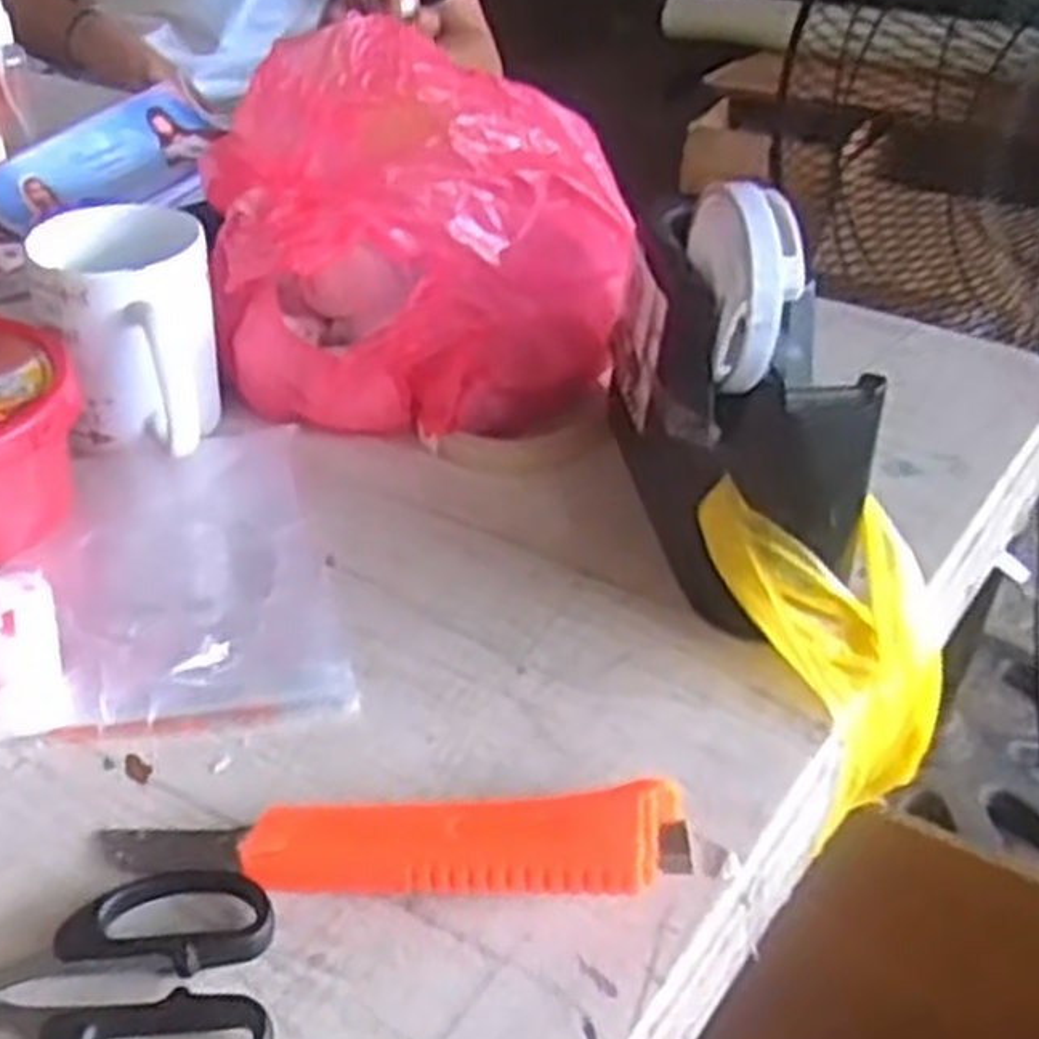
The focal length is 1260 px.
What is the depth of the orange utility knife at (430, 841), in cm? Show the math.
Edges: (111, 864), (686, 819)
True span parallel to the image plane ~ 17.6 cm
Span in the image = sqrt((686 - 111)**2 + (864 - 819)**2) = 577 px
Depth = focal length * true span / span in the image = 1260 * 17.6 / 577 = 38.4 cm
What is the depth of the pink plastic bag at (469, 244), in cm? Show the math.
Edges: (214, 244), (634, 244)
True span parallel to the image plane ~ 20.2 cm
Span in the image = 634 - 214 = 420 px
Depth = focal length * true span / span in the image = 1260 * 20.2 / 420 = 60.6 cm
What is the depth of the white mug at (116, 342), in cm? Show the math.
Edges: (122, 203), (122, 444)
True span parallel to the image plane ~ 10.8 cm
Span in the image = 444 - 203 = 241 px
Depth = focal length * true span / span in the image = 1260 * 10.8 / 241 = 56.5 cm
